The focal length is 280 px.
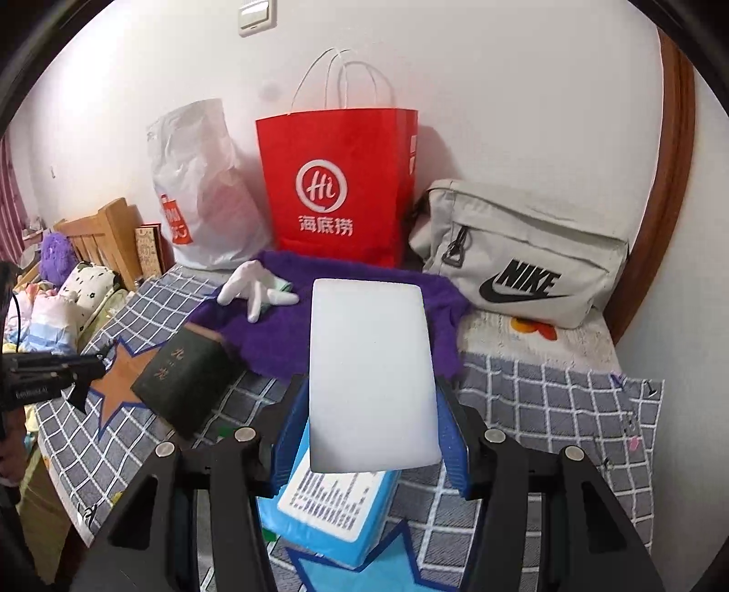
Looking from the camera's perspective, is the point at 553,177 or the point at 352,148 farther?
the point at 553,177

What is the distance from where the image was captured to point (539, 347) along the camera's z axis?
0.350m

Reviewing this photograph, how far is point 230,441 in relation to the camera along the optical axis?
67mm

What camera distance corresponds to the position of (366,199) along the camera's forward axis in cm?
37.9

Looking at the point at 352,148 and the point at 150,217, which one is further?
the point at 150,217

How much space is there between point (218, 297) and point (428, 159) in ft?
1.328

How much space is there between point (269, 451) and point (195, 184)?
0.448 m

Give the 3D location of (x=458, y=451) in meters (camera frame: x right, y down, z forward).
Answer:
(0.026, 0.042, 0.073)

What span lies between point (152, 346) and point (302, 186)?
0.351 m

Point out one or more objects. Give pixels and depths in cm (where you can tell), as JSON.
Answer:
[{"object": "blue box", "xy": [328, 510], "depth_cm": 16.2}, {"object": "grey Nike pouch", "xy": [524, 259], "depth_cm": 33.9}, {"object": "dark green book", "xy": [187, 378], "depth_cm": 24.3}, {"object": "cloth", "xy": [283, 328], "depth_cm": 37.7}, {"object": "wooden headboard", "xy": [105, 237]}, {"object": "white foam block", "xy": [372, 373], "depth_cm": 10.6}]

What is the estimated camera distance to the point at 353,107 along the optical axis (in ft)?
1.290

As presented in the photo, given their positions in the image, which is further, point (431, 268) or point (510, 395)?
point (431, 268)

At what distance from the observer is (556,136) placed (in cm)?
32.3

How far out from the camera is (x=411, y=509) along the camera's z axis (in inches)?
8.07

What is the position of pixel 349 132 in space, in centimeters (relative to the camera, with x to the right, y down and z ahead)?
(-2.9, -23.7, 32.1)

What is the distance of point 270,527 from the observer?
0.492ft

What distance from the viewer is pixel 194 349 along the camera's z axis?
26.8 cm

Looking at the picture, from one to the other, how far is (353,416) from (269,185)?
433mm
